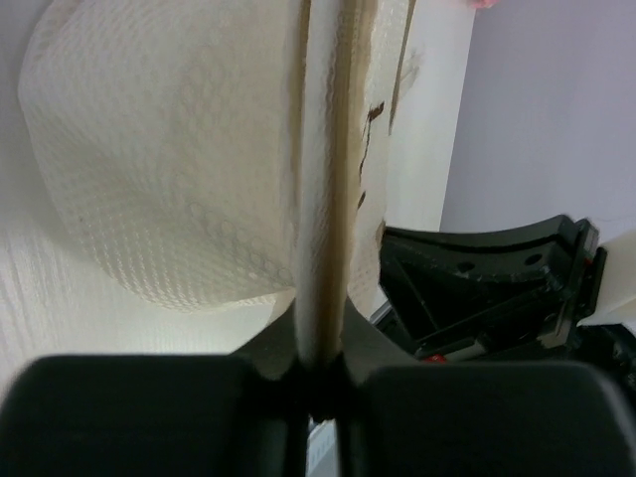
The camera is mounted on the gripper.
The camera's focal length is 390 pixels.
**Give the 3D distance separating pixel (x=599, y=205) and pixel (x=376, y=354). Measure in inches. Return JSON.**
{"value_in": 27.2}

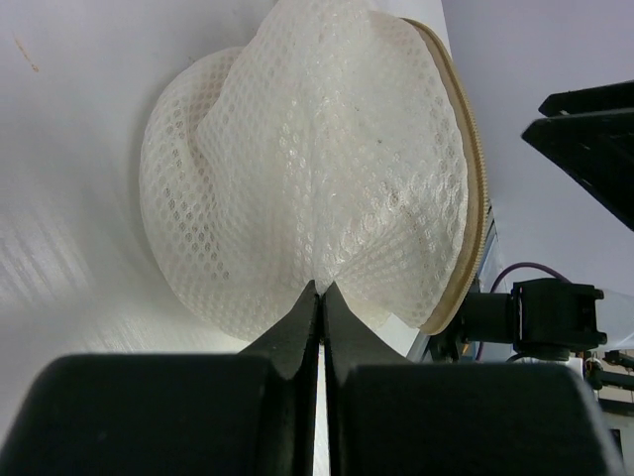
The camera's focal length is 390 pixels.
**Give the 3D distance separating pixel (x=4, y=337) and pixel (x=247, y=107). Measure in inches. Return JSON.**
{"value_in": 4.4}

